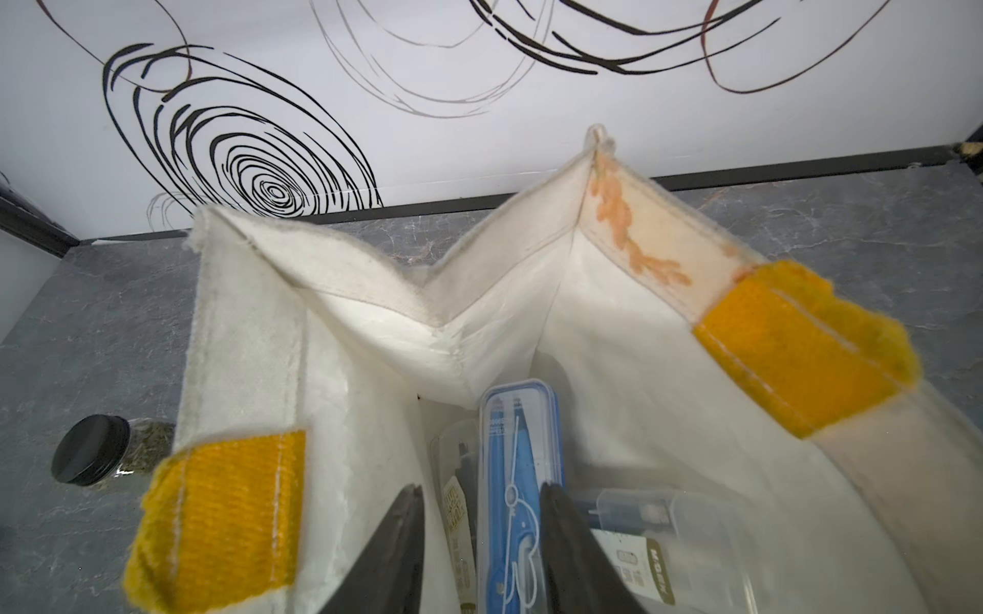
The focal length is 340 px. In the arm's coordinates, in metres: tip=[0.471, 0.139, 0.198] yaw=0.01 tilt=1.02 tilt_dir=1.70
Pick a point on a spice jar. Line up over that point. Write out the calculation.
Spice jar: pixel (110, 446)
Spot straight below the gripper: (519, 515)
Gap right in the image ≈ -0.278 m
Gap up in the image ≈ 0.037 m
Image right, in the arm's axes = (cos(yaw), sin(yaw)) = (cos(0.01), sin(0.01)) = (1.000, 0.010)
Image up, in the arm's axes = (-sin(yaw), cos(yaw)) = (-0.010, 1.000)
Move = gap right × image right + gap up × image up = -0.278 × (1.000, 0.010) + 0.037 × (-0.010, 1.000) = (-0.278, 0.034) m
Goal = tip + move = (0.471, 0.139) + (-0.278, 0.034) = (0.193, 0.173) m
Distance to move = √((-0.278)² + 0.034²) = 0.280 m
Already lined up (within 0.02 m)? 0.280 ≥ 0.02, so no
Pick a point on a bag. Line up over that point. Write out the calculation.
Bag: pixel (732, 385)
Spot straight below the gripper: (519, 515)
Gap right in the image ≈ 0.079 m
Gap up in the image ≈ 0.031 m
Image right, in the arm's axes = (cos(yaw), sin(yaw)) = (cos(0.01), sin(0.01)) = (1.000, 0.010)
Image up, in the arm's axes = (-sin(yaw), cos(yaw)) = (-0.010, 1.000)
Move = gap right × image right + gap up × image up = 0.079 × (1.000, 0.010) + 0.031 × (-0.010, 1.000) = (0.079, 0.032) m
Goal = tip + move = (0.471, 0.139) + (0.079, 0.032) = (0.550, 0.171) m
Distance to move = √(0.079² + 0.032²) = 0.085 m
Already lined up (within 0.02 m)? 0.085 ≥ 0.02, so no
